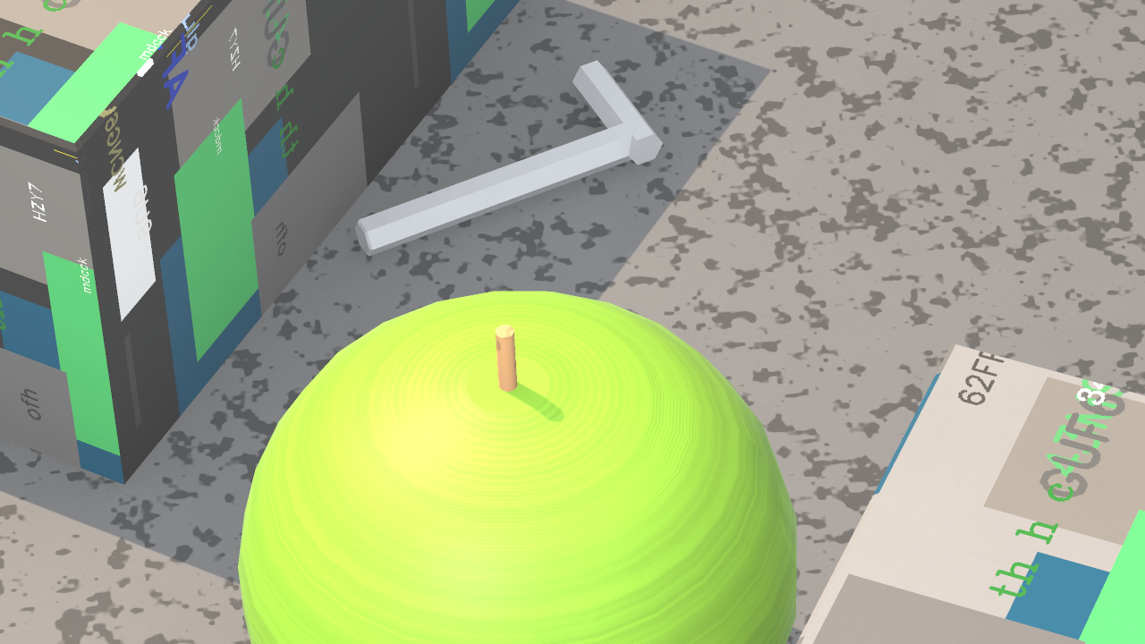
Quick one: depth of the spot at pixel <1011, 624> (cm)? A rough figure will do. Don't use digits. sixty centimetres
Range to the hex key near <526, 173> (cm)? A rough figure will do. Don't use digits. seventy-nine centimetres
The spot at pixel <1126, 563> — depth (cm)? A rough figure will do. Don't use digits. sixty centimetres
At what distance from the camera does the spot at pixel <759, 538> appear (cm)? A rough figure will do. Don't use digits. sixty-seven centimetres
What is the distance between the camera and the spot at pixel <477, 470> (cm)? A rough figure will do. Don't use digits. sixty-six centimetres
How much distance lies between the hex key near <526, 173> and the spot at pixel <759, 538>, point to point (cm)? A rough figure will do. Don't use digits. fourteen centimetres
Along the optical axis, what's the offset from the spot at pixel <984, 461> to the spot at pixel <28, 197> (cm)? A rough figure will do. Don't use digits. ten centimetres
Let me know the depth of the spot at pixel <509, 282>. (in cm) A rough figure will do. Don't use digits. seventy-eight centimetres
